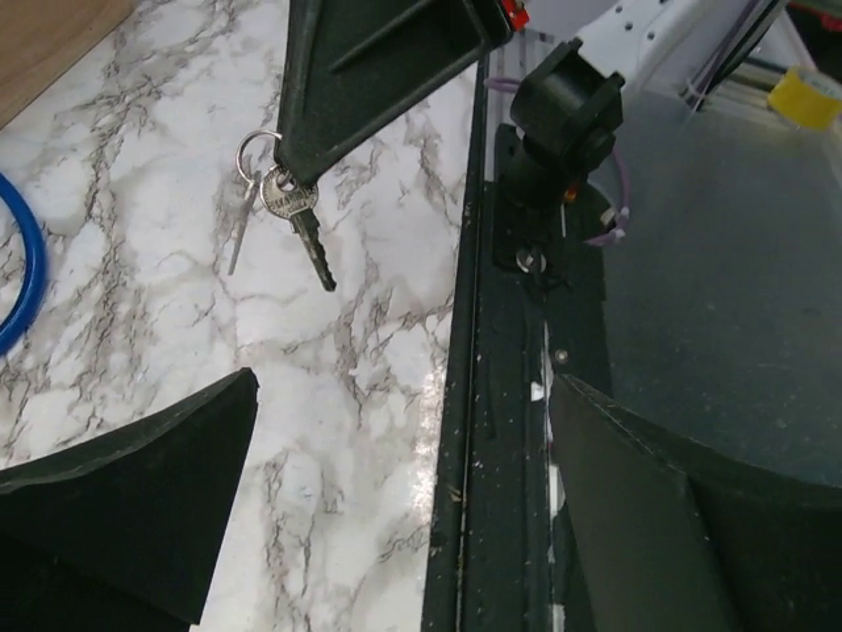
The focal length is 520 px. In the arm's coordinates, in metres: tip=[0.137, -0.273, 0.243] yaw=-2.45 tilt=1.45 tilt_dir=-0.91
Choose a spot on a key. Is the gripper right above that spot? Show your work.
Key: pixel (287, 200)
Going straight down, the gripper lands at: (335, 533)
Gap right in the image ≈ -0.041 m
Gap up in the image ≈ 0.062 m
Image right, in the arm's axes = (cos(yaw), sin(yaw)) = (cos(-2.45), sin(-2.45)) = (-0.770, -0.638)
Image up, in the arm's axes = (-sin(yaw), cos(yaw)) = (0.638, -0.770)
Move = gap right * image right + gap up * image up = -0.041 * (-0.770, -0.638) + 0.062 * (0.638, -0.770) = (0.071, -0.022) m
New position = tip + move = (0.137, -0.273) + (0.071, -0.022) = (0.208, -0.295) m
Distance to move = sqrt(0.071^2 + (-0.022)^2) = 0.074 m
Lined up (within 0.02 m)? 0.074 >= 0.02, so no
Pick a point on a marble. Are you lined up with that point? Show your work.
Marble: pixel (119, 158)
Going straight down, the gripper lands at: (335, 533)
Gap right in the image ≈ -0.213 m
Gap up in the image ≈ 0.290 m
Image right, in the arm's axes = (cos(yaw), sin(yaw)) = (cos(-2.45), sin(-2.45)) = (-0.770, -0.638)
Image up, in the arm's axes = (-sin(yaw), cos(yaw)) = (0.638, -0.770)
Move = gap right * image right + gap up * image up = -0.213 * (-0.770, -0.638) + 0.290 * (0.638, -0.770) = (0.349, -0.087) m
New position = tip + move = (0.137, -0.273) + (0.349, -0.087) = (0.486, -0.360) m
Distance to move = sqrt(0.349^2 + (-0.087)^2) = 0.360 m
Lined up (within 0.02 m)? 0.360 >= 0.02, so no
